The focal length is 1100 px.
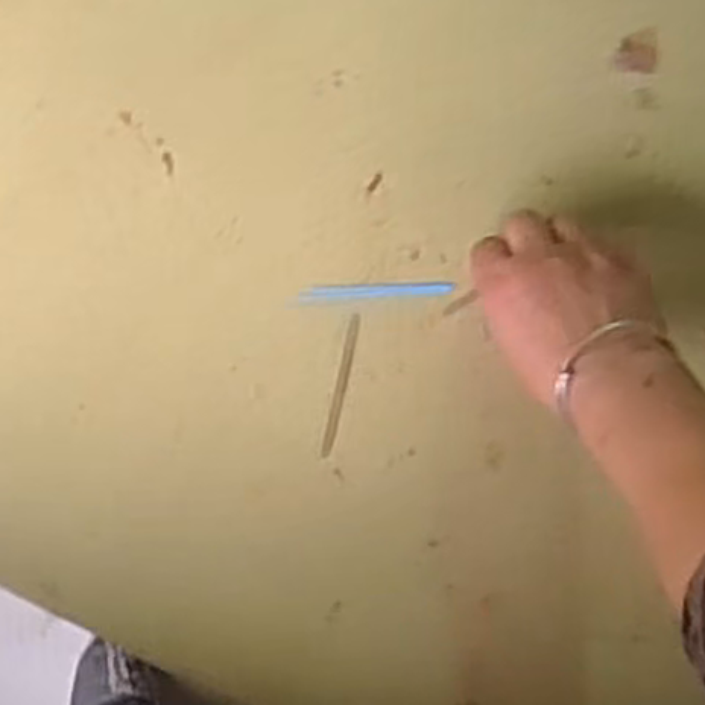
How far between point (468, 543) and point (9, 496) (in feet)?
0.906

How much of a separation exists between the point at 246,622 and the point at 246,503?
0.071 metres

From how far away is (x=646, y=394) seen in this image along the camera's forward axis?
20.76 inches

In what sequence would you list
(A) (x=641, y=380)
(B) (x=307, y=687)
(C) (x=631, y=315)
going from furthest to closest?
(B) (x=307, y=687) > (C) (x=631, y=315) > (A) (x=641, y=380)

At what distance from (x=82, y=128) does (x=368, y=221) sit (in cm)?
18.4

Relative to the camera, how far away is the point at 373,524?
0.663m

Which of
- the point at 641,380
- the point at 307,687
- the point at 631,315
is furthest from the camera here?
the point at 307,687

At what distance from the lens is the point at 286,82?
0.680 metres

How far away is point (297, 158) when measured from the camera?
2.219 feet

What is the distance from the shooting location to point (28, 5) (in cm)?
66.9

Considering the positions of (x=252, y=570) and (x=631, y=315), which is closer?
(x=631, y=315)

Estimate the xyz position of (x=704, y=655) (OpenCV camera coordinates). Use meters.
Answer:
(0.127, 0.110, 0.416)

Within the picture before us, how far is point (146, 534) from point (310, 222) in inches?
8.45

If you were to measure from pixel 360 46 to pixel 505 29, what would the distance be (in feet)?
0.302

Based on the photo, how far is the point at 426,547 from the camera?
654 millimetres

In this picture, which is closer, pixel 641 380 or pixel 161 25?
pixel 641 380

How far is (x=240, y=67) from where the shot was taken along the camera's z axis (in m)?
0.679

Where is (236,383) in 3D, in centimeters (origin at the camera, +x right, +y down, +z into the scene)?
(-7.1, 1.9, 67.0)

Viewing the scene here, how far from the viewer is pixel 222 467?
66.8 cm

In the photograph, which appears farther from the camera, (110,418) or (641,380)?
(110,418)

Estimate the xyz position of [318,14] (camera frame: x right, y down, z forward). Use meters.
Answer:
(-0.022, -0.211, 0.686)

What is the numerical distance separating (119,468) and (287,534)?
11.0cm

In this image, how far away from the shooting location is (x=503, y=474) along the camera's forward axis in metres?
0.673
